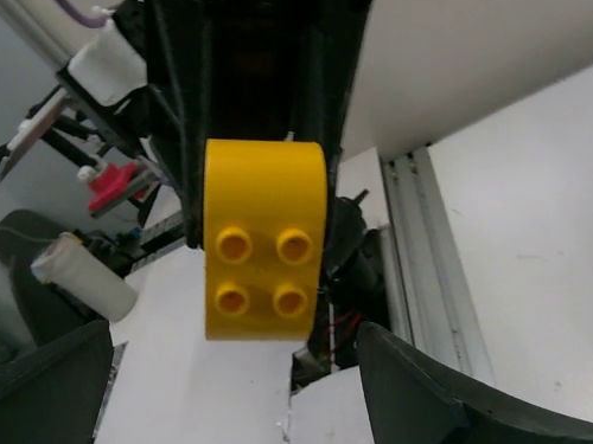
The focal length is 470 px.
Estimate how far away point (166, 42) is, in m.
0.147
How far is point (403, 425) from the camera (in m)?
0.102
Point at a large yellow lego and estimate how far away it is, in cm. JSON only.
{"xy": [266, 187], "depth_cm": 12.2}
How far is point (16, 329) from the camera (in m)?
3.005
